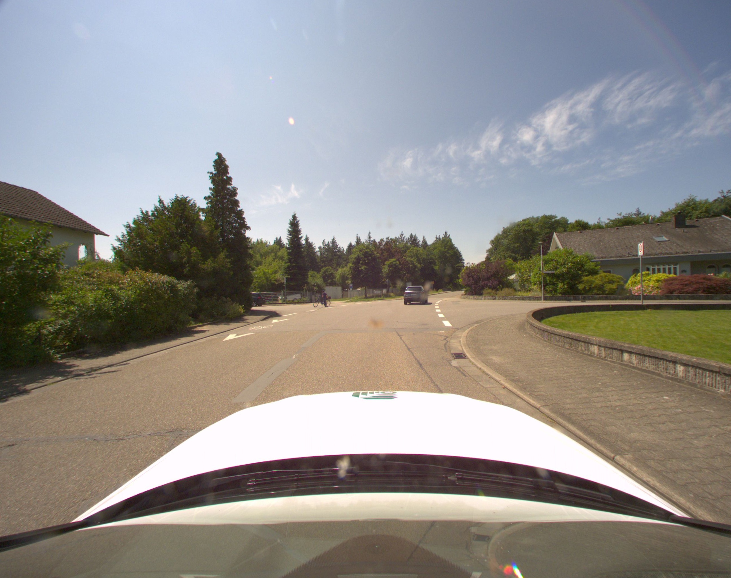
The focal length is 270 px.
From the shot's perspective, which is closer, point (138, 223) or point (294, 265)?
point (138, 223)

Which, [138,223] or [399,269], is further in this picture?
[399,269]

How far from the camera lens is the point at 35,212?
1553cm

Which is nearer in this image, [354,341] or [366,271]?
[354,341]

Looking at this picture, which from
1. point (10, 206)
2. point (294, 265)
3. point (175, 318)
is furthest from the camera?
point (294, 265)

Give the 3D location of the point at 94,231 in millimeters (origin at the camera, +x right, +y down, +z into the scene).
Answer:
(-18189, -3633, 18021)

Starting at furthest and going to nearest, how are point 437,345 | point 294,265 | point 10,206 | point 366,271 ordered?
1. point 366,271
2. point 294,265
3. point 10,206
4. point 437,345

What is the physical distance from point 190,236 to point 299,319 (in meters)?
8.26

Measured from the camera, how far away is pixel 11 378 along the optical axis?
546 centimetres

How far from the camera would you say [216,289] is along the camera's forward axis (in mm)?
16582

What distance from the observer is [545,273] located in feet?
84.8

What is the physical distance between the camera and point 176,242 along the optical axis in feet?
50.9

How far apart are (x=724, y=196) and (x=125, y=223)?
12387 cm

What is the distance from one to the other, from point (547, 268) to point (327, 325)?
2319 cm

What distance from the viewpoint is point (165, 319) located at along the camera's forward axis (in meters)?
10.2

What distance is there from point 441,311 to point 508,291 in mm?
15560

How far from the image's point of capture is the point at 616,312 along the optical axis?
1230 centimetres

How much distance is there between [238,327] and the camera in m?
12.7

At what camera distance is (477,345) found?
23.1ft

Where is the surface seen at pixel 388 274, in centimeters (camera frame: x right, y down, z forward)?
(328, -235, 5017)

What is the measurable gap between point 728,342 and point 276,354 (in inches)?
401

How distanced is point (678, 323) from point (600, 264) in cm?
2005

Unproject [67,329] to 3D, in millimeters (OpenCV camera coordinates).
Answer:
(-7955, 1079, 7174)
